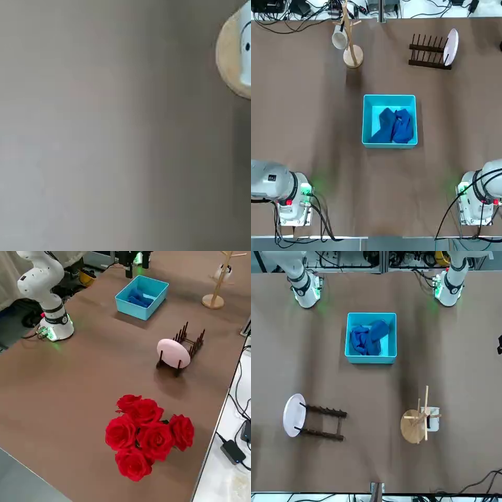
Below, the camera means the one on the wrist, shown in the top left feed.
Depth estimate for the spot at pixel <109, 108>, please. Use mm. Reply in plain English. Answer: Around 604 millimeters.
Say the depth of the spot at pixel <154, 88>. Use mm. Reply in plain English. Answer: Roughly 610 millimeters from the viewpoint.
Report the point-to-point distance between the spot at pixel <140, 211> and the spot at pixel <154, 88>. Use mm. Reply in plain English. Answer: Just about 205 millimeters.
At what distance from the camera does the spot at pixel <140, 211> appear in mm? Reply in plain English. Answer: It's 620 millimeters away.
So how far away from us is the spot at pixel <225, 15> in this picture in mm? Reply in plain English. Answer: Looks like 613 millimeters.
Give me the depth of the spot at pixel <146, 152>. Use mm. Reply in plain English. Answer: I'd say 615 millimeters.
